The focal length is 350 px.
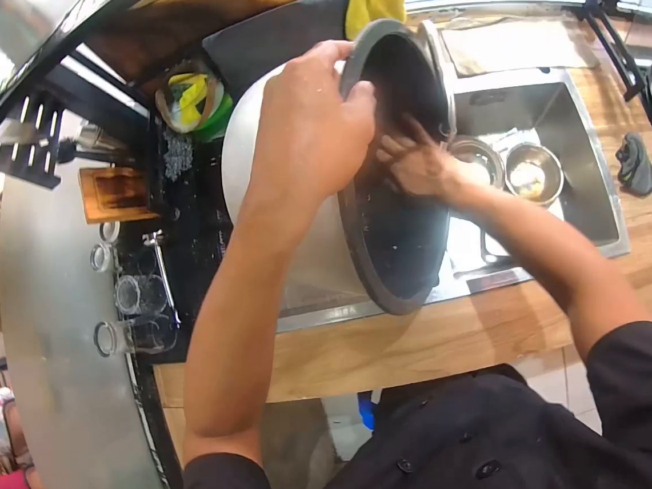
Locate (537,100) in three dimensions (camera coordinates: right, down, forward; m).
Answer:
(0.475, -0.345, 0.656)

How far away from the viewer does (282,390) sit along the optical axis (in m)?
0.621

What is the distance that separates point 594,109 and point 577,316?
1.754 ft

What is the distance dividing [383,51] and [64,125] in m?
0.664

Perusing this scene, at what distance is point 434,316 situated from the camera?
55.4 cm

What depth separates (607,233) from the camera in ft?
1.768

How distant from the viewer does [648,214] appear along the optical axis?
485mm

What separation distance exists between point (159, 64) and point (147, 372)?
65.8cm

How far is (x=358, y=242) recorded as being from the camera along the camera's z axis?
0.305 m

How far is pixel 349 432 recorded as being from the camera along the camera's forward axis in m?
1.341

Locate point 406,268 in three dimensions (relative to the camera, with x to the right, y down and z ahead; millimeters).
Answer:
(129, 38, 558)

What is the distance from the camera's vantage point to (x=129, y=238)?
27.27 inches

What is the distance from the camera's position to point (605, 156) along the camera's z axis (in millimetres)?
517

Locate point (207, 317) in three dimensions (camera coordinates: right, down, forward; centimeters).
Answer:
(-9.5, 5.7, 26.7)

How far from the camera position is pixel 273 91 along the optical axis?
0.236 metres

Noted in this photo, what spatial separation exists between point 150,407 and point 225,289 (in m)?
0.621

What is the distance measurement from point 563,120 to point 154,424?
1136mm
